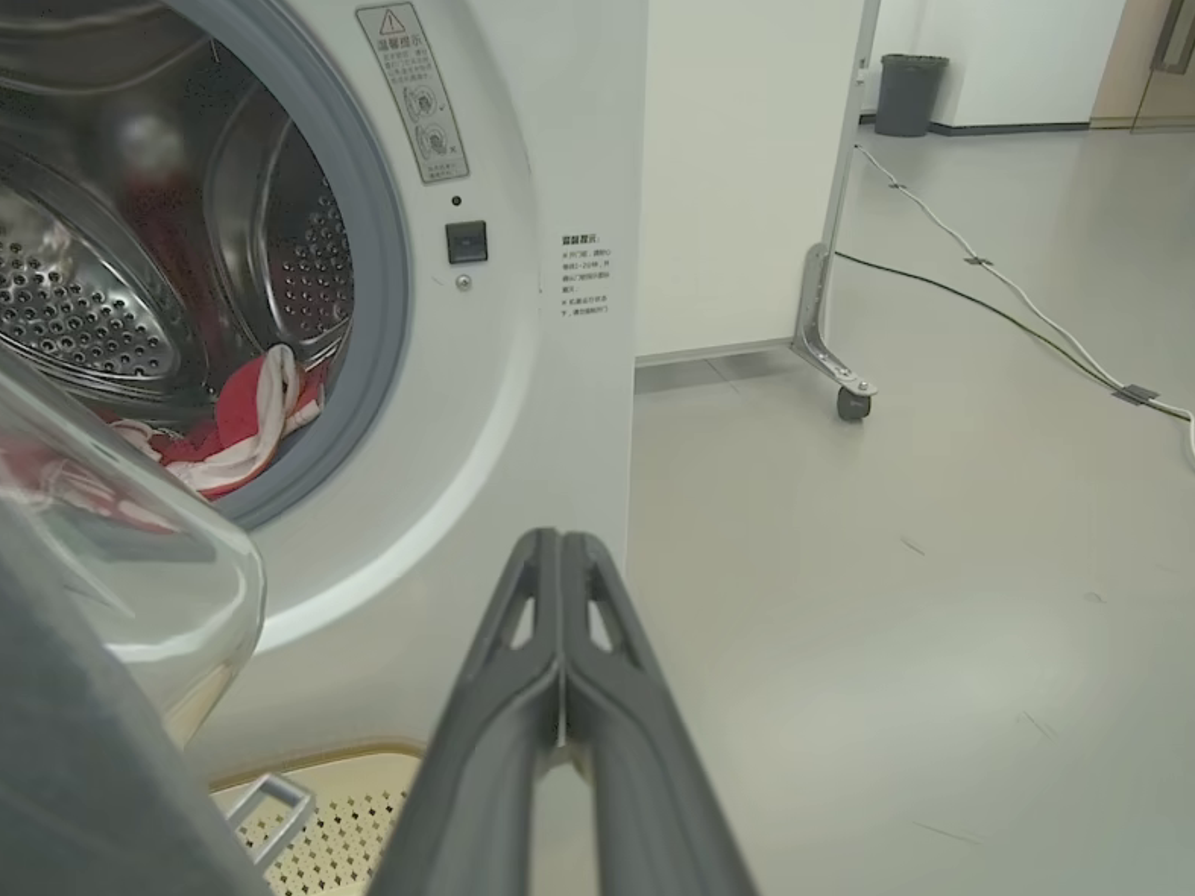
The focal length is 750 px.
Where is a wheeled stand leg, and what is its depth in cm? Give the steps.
Position in the image: (852, 388)
Edges: (803, 275), (851, 421)
Size in pixels = sqrt((851 - 803)**2 + (421 - 275)**2) = 154 px
Actual size ~ 24.0 cm
Distance from the camera = focal length * actual size / size in pixels = 750 * 24.0 / 154 = 116.9 cm
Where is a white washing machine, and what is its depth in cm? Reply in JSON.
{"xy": [427, 20], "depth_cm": 32.1}
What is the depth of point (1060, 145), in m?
2.838
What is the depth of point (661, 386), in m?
1.219
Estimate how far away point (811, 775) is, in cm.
63.3
